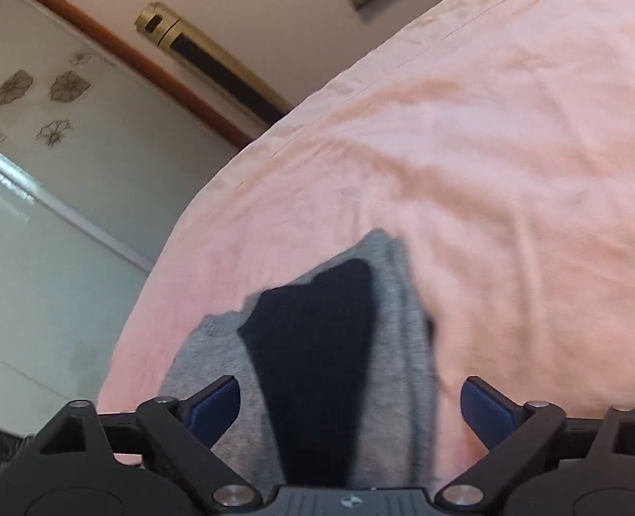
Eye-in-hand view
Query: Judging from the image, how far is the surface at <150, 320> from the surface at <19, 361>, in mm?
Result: About 467mm, straight-line.
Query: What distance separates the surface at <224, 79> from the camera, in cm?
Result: Looks like 113.8cm.
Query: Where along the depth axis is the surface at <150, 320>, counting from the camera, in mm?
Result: Maybe 576mm.
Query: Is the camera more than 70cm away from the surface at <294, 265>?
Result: No
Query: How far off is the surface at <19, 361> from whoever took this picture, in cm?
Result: Somewhere near 69.0cm.
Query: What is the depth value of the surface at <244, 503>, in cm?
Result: The surface at <244, 503> sits about 5.4cm away.
